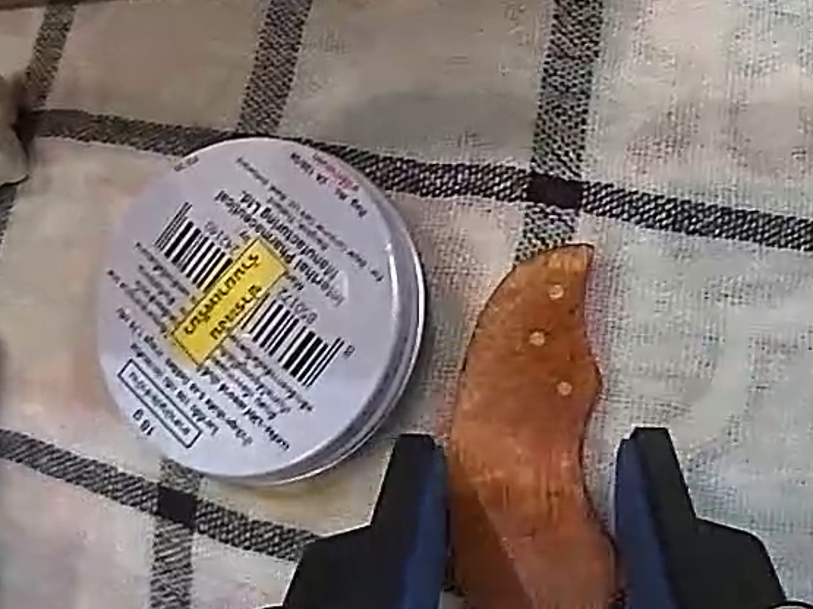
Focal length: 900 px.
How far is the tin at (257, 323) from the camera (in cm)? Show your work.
Physical size ~ 4.8 cm
Edge pixels: (214, 476), (308, 146)
Size in pixels = sqrt((308 - 214)**2 + (476 - 146)**2) = 343 px
Distance = focal length * physical size / size in pixels = 900 * 4.8 / 343 = 12.6 cm
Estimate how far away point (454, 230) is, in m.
0.138
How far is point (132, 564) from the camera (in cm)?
13.1
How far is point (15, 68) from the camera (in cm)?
15.7
